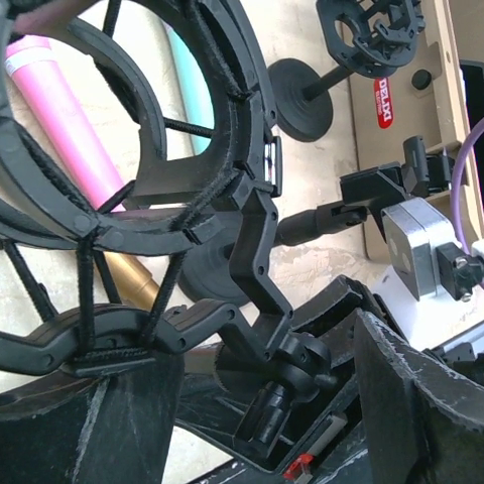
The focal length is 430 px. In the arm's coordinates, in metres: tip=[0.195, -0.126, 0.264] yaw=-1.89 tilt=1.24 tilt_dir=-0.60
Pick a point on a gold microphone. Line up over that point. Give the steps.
Gold microphone: pixel (132, 276)
Where the gripper would land: (75, 352)
Offset right in the image ≈ 0.029 m
Offset up in the image ≈ 0.059 m
Image right, in the arm's axes = (cos(yaw), sin(yaw)) = (cos(-1.89), sin(-1.89)) = (-0.314, -0.949)
Image up, in the arm's axes = (-sin(yaw), cos(yaw)) = (0.949, -0.314)
Move = offset right * image right + offset up * image up = 0.029 * (-0.314, -0.949) + 0.059 * (0.949, -0.314) = (0.047, -0.046) m
New position = tip + move = (0.195, -0.126) + (0.047, -0.046) = (0.242, -0.172) m
Distance to move = sqrt(0.047^2 + (-0.046)^2) = 0.066 m
Lined up to begin with (within 0.02 m)? 0.066 >= 0.02, so no
